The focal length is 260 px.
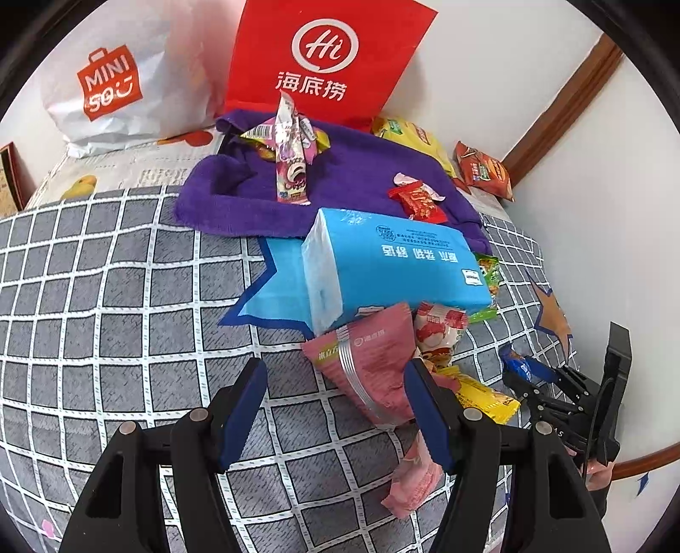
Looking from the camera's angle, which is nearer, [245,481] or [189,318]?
[245,481]

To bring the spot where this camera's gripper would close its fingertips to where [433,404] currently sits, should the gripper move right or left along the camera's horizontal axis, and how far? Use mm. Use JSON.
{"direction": "right", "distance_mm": 34}

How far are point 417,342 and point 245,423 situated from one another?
5.41 inches

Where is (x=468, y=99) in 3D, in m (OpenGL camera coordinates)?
(0.281, 0.414, -0.382)

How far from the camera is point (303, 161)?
0.230m

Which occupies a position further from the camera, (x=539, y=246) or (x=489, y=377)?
(x=539, y=246)

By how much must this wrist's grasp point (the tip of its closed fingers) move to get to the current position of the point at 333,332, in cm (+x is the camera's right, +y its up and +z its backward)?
(-0.1, 1.0, -4.3)

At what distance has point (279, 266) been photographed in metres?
0.215

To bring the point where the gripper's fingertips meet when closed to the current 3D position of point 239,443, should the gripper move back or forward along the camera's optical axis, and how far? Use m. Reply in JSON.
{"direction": "back", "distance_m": 0.057}

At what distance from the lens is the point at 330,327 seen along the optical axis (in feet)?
0.580

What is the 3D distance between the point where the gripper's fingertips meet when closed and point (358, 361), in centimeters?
3.0

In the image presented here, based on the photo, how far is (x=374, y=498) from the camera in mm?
143

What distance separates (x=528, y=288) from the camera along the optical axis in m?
0.352

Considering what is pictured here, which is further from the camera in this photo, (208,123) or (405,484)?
(208,123)

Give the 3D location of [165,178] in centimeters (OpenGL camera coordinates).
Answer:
(-18.7, 12.9, -22.3)

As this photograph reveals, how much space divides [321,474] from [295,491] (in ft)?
0.071

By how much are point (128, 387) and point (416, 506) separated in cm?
21.3

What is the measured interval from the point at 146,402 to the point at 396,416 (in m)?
0.165

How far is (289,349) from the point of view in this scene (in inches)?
7.28

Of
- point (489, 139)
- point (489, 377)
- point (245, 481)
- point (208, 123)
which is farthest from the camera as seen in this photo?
point (489, 139)

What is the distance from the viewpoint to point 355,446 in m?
0.162

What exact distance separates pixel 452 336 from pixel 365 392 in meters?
0.085

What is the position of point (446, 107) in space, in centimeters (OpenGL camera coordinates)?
(23.1, 39.2, -40.5)

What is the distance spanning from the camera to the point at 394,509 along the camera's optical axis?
0.433ft

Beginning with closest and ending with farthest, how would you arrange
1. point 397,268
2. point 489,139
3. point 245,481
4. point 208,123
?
point 245,481 < point 397,268 < point 208,123 < point 489,139

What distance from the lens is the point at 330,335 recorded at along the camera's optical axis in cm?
17.3

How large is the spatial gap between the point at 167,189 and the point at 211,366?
6.99 inches
